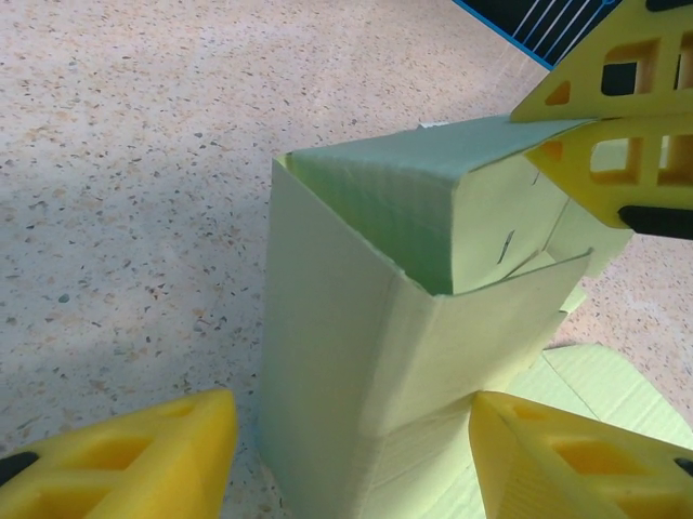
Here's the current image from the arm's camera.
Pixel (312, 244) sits 7.5 centimeters from the camera.
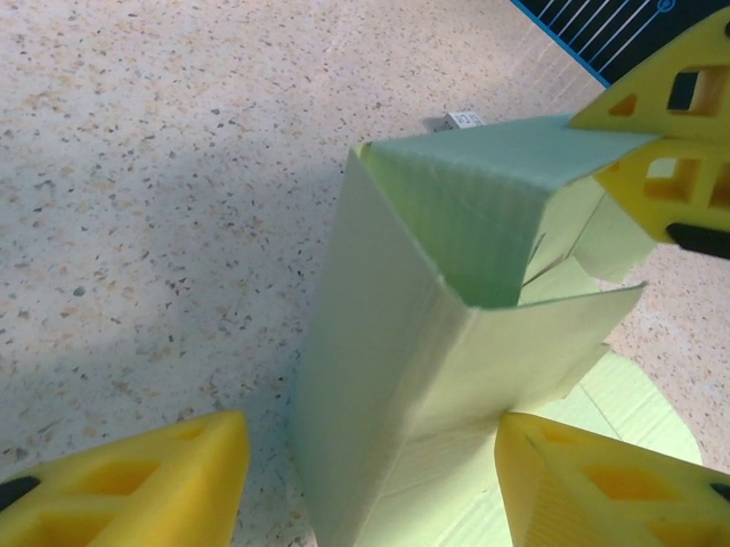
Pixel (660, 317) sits 29.8 centimeters from the camera.
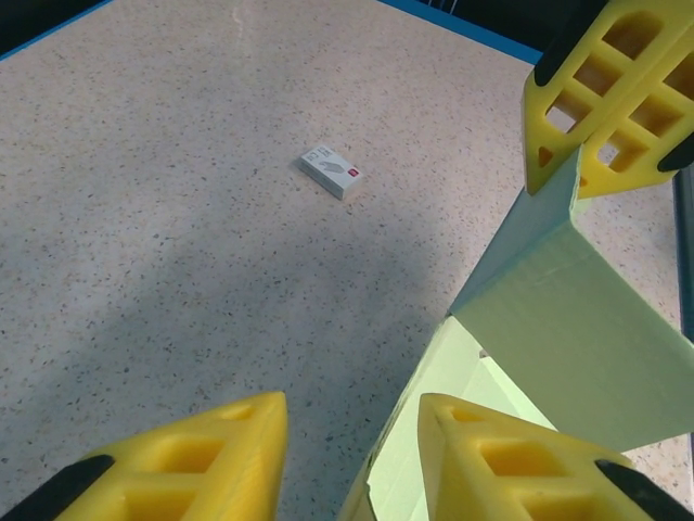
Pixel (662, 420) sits 8.3 centimeters from the camera.
